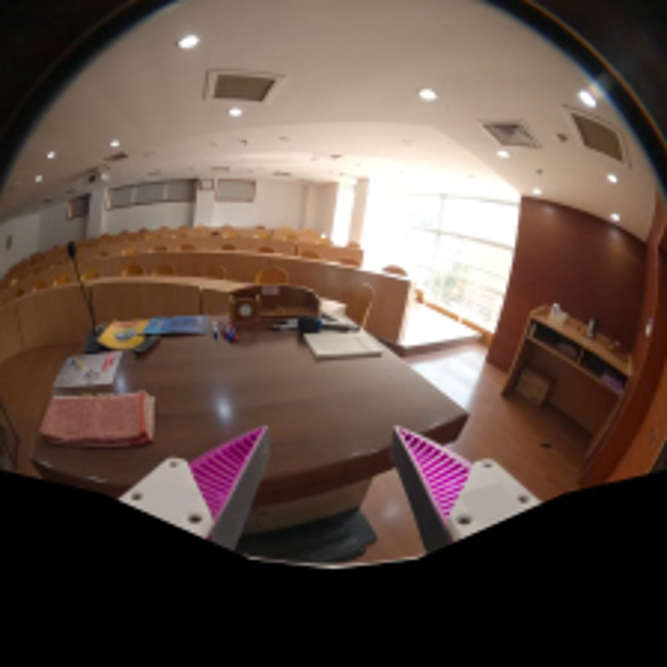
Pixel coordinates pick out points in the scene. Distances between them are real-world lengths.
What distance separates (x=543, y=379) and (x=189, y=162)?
22.416 ft

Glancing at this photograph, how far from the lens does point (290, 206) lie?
7296mm

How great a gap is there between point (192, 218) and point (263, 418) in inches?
300.86

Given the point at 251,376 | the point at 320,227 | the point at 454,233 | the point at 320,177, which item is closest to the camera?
the point at 251,376

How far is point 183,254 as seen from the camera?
3162mm

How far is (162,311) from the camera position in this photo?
221.7 cm

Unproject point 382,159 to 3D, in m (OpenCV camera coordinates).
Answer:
(0.721, -2.572, 3.197)

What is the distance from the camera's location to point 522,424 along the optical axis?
2140mm

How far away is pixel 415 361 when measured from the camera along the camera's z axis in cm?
325.3

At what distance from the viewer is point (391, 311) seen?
10.326 ft

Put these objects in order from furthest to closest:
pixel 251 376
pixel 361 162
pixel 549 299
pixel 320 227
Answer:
pixel 320 227 > pixel 361 162 > pixel 549 299 > pixel 251 376

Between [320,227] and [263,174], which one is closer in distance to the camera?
[263,174]

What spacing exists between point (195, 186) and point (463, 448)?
325.64 inches

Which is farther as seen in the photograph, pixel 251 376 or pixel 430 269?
pixel 430 269

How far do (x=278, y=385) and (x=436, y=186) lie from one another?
509.1 cm

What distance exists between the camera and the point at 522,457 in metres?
1.679

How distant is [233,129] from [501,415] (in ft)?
14.245

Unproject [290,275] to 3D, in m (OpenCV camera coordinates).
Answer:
(-0.568, -0.745, 3.312)

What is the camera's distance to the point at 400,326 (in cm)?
317.3

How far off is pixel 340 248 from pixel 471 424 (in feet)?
11.204

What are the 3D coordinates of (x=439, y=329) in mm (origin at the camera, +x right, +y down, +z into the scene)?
(1769, -61, 4147)

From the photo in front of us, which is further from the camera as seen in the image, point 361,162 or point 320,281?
point 361,162

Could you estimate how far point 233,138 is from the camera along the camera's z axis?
8.045 ft
